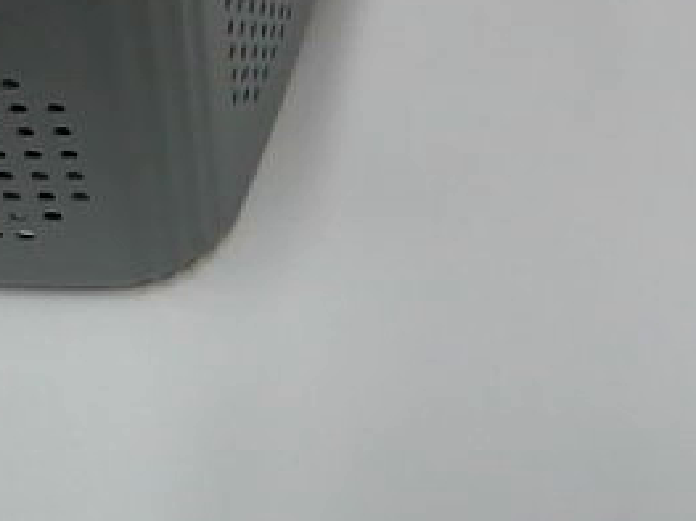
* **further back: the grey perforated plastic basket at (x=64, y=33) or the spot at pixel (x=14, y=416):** spot at pixel (x=14, y=416)
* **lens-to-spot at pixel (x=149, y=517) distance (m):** 0.393
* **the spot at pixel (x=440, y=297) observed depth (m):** 0.437
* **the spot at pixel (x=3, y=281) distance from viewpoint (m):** 0.431
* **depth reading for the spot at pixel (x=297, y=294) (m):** 0.439
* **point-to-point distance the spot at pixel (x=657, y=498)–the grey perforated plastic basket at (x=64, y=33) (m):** 0.218
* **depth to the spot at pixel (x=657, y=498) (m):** 0.396
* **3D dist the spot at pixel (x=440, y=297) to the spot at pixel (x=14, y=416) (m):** 0.143
